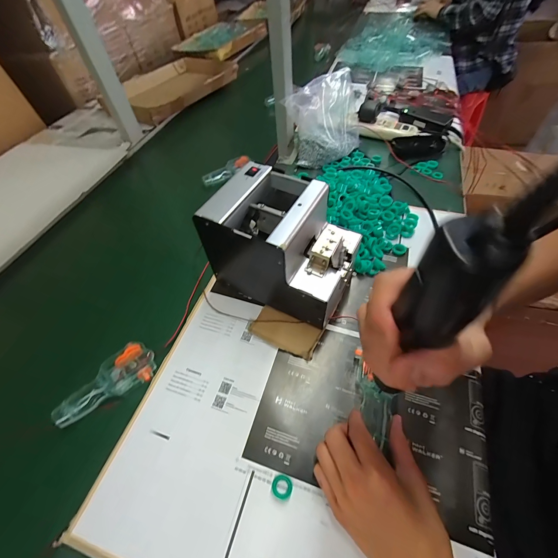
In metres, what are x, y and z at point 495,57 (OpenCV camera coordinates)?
(0.954, -0.974, 1.246)

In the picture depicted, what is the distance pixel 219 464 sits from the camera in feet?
1.025

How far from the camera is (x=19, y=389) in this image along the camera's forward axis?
2.230 feet

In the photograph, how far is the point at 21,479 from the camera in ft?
1.917

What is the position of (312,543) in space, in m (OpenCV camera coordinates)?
(0.032, 0.252, 0.270)

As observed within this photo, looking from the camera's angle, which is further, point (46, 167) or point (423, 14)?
point (423, 14)

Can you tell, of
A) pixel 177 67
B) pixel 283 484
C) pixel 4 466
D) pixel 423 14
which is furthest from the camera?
pixel 423 14

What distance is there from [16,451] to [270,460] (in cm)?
64.5

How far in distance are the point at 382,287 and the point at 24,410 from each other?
88.1 cm

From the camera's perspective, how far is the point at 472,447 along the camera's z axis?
1.033 feet

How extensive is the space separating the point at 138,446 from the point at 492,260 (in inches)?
14.95

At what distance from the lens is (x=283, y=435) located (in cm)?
32.7

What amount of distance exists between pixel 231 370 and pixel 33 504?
23.16 inches

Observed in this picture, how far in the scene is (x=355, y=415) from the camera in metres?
0.318

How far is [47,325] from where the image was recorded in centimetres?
75.6

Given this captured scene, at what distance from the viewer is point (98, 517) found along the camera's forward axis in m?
0.287

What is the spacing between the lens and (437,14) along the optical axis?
4.063ft

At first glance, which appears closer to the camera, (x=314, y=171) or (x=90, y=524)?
(x=90, y=524)

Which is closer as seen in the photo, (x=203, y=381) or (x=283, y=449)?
(x=283, y=449)

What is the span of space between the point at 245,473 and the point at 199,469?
0.052 metres

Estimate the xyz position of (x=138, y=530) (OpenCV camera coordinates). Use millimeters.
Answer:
(-140, 250, 281)

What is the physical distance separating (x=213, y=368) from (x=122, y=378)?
0.380 ft

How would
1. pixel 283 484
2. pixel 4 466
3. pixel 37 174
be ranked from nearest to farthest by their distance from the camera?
1. pixel 283 484
2. pixel 4 466
3. pixel 37 174
